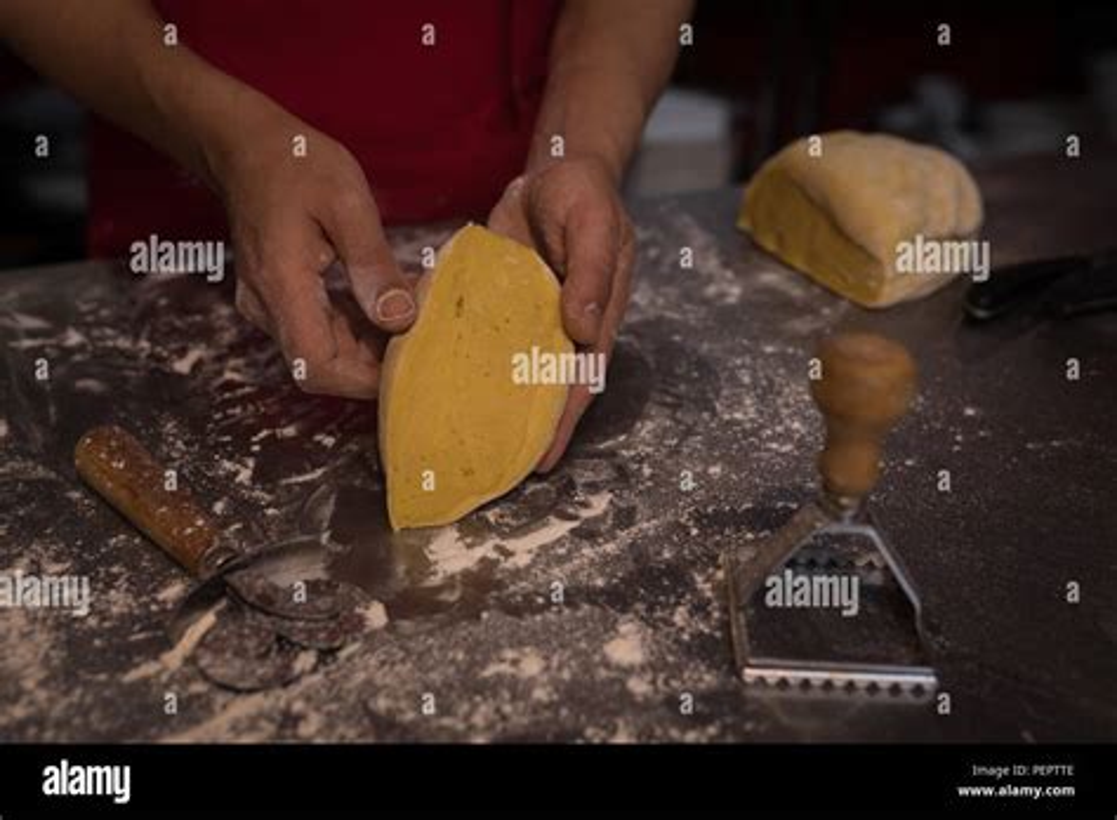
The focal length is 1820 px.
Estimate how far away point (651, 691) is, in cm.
59.1
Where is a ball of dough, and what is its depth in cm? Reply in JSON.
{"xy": [858, 210], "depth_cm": 79.9}
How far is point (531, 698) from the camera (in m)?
0.587
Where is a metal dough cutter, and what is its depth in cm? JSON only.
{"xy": [837, 552], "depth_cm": 64.0}
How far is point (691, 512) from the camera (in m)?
0.664
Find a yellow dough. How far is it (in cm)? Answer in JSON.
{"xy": [470, 380], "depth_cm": 66.0}
